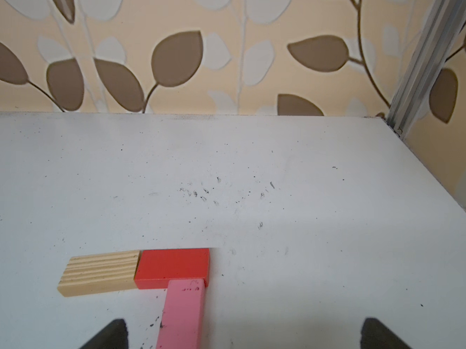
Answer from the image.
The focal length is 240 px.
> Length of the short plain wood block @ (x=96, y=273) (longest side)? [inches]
2.5 in.
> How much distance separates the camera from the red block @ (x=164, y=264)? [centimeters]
21.7 cm.
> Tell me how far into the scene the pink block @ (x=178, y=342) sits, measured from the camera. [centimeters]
17.1 cm.
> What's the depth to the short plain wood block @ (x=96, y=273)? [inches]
8.2 in.
